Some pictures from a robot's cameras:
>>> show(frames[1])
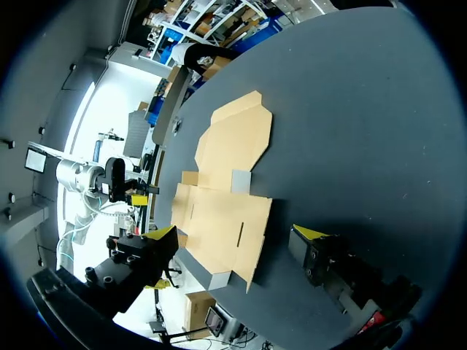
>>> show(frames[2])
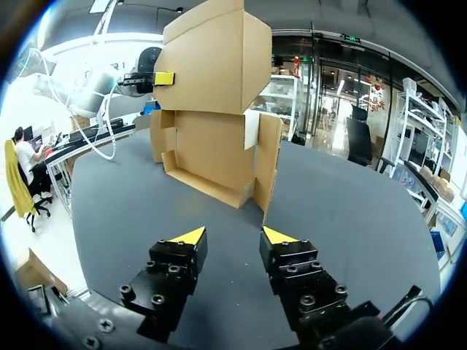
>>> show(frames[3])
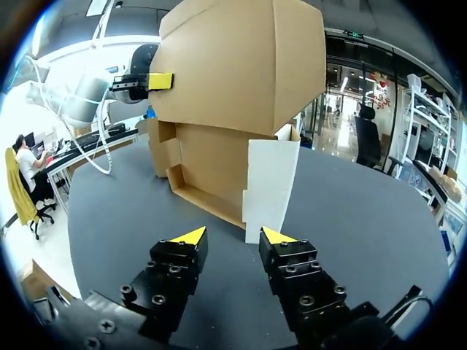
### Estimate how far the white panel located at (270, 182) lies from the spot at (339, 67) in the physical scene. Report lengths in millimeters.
~5328 millimetres

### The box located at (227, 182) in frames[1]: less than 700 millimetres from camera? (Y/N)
Y

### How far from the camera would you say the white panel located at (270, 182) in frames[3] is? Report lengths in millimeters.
~130 millimetres

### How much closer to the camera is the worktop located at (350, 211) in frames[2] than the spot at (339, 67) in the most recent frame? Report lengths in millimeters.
2737 millimetres

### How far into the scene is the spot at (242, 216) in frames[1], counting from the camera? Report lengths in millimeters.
~253 millimetres

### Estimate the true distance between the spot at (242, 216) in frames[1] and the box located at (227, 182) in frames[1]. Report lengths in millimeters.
~81 millimetres

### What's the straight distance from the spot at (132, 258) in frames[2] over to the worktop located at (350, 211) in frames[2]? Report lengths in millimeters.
~342 millimetres

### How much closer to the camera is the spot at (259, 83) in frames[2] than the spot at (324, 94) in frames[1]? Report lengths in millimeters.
46 millimetres

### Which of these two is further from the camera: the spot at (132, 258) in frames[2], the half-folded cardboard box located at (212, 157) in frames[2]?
the half-folded cardboard box located at (212, 157) in frames[2]

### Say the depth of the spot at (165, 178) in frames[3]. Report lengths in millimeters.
~319 millimetres

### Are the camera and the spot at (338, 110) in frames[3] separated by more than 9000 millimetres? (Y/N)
N

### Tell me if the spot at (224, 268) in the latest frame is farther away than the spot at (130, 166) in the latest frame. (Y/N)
N

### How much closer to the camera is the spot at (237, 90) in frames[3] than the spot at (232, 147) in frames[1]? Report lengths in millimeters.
204 millimetres

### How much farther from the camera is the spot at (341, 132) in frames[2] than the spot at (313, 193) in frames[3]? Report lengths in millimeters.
3440 millimetres

